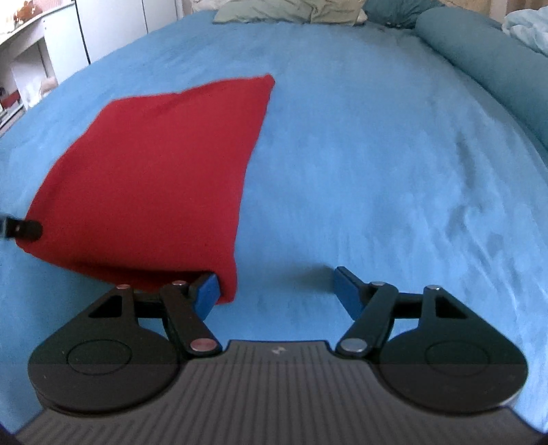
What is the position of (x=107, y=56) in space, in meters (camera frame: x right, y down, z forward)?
(-0.608, -0.557, 0.590)

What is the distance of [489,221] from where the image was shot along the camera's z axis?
0.197 metres

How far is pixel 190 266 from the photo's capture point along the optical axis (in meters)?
0.138

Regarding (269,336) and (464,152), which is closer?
(269,336)

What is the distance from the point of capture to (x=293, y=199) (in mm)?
210

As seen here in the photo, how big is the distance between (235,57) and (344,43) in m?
0.307

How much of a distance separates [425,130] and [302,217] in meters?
0.214

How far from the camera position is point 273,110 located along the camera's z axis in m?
0.291

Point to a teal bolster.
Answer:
(486, 58)

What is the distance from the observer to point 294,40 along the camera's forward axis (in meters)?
0.556

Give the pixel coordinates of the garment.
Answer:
[160,170]

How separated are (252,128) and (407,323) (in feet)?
0.734

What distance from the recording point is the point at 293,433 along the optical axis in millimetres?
34

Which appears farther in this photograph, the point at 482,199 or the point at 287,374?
the point at 482,199

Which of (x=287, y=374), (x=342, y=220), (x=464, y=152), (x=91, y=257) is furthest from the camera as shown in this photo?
(x=464, y=152)

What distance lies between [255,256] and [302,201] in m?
0.061

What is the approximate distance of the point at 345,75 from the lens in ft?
1.225

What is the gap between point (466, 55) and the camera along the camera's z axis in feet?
1.475

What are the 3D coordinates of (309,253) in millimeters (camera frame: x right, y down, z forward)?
(18, 25, 184)
